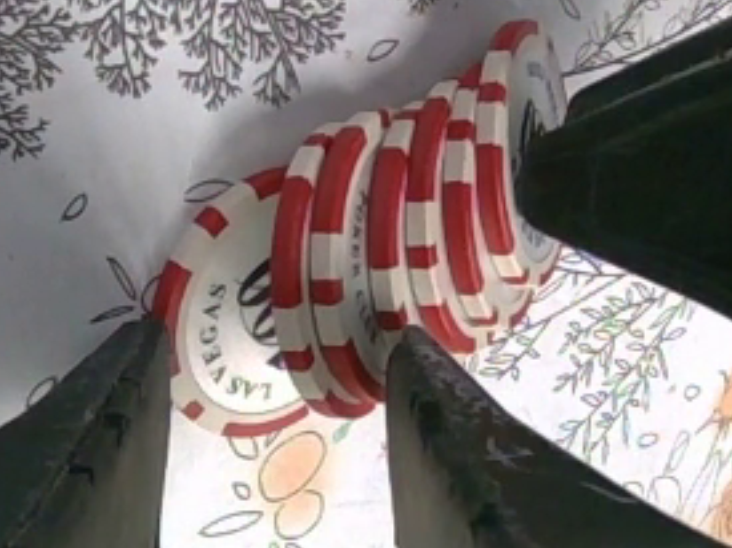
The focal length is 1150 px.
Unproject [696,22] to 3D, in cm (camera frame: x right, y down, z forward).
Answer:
(6.0, -4.6, 20.9)

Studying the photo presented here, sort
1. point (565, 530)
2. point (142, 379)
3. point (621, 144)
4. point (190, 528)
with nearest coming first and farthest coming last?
point (565, 530) → point (142, 379) → point (621, 144) → point (190, 528)

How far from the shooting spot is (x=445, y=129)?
0.155m

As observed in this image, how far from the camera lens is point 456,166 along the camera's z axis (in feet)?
0.500

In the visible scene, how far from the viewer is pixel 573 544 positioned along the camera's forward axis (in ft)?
0.264

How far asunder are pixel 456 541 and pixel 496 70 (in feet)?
0.289

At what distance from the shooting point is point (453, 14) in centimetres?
16.8

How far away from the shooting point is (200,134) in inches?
5.73

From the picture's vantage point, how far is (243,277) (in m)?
0.155

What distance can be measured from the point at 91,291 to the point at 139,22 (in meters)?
0.034

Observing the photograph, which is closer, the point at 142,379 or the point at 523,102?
the point at 142,379

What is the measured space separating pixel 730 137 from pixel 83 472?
3.43 inches

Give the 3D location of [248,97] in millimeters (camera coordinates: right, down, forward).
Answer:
(-16, -23, 148)

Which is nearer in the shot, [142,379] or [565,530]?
[565,530]

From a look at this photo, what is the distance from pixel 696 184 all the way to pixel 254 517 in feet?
0.270

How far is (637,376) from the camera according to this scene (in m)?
0.238

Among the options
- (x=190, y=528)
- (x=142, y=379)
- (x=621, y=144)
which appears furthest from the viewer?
(x=190, y=528)

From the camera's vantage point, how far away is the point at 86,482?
9.2 cm

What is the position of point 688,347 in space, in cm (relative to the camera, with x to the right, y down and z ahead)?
(6.8, 1.5, 24.9)

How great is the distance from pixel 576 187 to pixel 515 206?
10 millimetres

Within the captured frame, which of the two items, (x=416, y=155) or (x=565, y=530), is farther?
(x=416, y=155)

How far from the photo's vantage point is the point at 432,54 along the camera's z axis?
168 millimetres

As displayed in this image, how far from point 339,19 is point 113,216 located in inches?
1.62
